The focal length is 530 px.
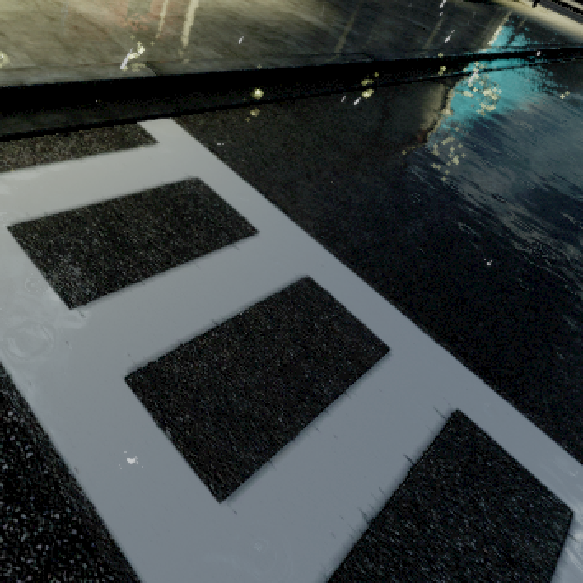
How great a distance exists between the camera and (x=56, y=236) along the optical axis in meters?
3.51

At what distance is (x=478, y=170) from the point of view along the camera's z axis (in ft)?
25.4

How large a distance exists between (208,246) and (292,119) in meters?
3.11

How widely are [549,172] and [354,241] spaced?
5.36 meters

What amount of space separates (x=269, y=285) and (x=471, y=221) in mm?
3281

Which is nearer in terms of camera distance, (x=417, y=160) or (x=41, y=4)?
(x=41, y=4)

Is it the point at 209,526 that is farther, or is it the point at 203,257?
the point at 203,257

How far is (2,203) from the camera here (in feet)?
11.5

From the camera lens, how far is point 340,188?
5.71m

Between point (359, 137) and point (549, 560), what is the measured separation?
497 cm

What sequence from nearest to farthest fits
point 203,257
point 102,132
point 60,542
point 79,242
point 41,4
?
point 60,542
point 79,242
point 203,257
point 102,132
point 41,4

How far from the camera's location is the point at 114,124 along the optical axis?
478 cm

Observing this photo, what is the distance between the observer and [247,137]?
5716 millimetres

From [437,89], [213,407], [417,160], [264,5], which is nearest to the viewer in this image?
[213,407]

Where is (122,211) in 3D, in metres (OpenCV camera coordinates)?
(-1.34, -0.64, 3.98)

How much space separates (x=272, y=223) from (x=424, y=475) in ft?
7.45

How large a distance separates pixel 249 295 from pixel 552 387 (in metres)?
2.55

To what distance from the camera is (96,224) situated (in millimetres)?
3755

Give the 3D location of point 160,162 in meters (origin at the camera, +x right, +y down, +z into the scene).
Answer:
(-1.22, -1.21, 4.67)

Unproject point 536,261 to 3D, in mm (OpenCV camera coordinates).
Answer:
(2634, -404, 6293)

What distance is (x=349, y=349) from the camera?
13.1 ft

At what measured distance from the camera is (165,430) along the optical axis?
9.60 ft

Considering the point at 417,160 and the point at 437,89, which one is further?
the point at 437,89
